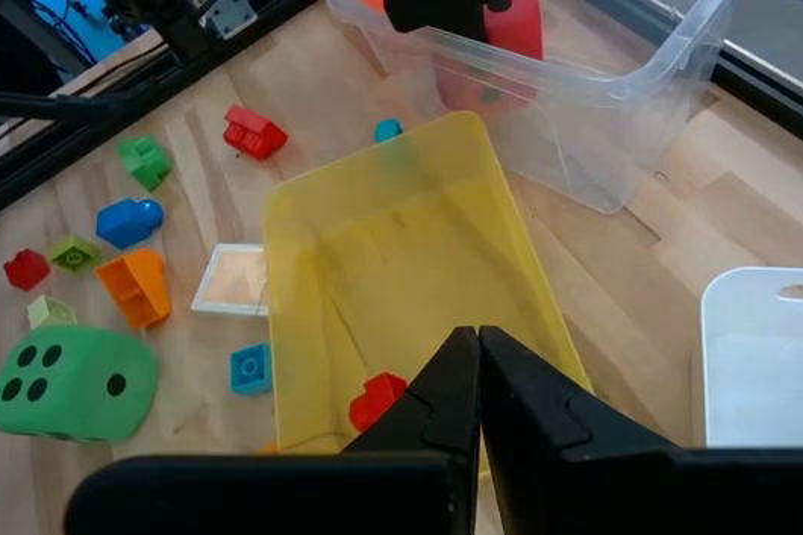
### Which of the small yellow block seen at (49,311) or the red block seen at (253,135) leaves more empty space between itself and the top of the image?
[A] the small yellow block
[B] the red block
A

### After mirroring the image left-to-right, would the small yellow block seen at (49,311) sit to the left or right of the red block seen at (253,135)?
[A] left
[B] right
B

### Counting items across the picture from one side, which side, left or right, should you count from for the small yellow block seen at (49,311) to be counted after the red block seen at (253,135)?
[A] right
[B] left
A

